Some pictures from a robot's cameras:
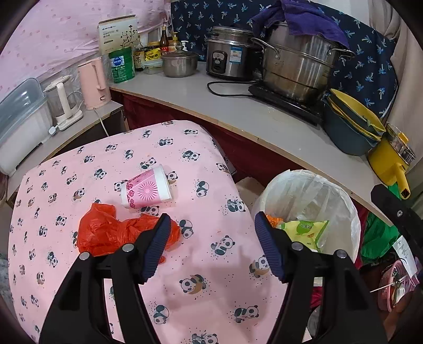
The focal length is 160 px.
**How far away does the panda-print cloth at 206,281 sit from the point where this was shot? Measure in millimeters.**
194 mm.

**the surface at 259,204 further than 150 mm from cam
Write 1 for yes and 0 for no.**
1

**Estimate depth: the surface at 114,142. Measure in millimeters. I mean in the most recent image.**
382 mm.

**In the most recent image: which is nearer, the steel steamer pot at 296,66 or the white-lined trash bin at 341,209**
The white-lined trash bin.

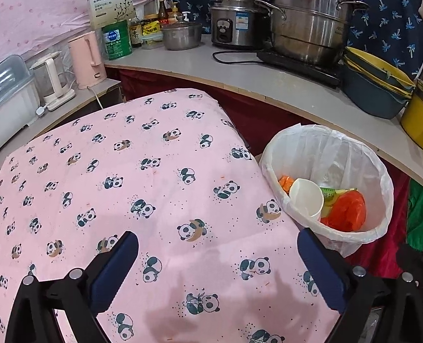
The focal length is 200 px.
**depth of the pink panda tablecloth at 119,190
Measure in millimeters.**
290 mm.

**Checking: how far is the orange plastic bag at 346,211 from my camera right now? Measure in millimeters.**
251 mm.

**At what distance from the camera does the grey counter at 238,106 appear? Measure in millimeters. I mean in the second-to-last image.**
480 mm.

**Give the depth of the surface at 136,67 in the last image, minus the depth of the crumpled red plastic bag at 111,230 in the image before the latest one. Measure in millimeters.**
435 mm.

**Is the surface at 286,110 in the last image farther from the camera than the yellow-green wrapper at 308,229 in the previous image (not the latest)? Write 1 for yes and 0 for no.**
1

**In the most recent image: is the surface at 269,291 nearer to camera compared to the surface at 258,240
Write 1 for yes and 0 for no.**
1

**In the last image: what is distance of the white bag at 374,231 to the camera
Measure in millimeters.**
198 mm.

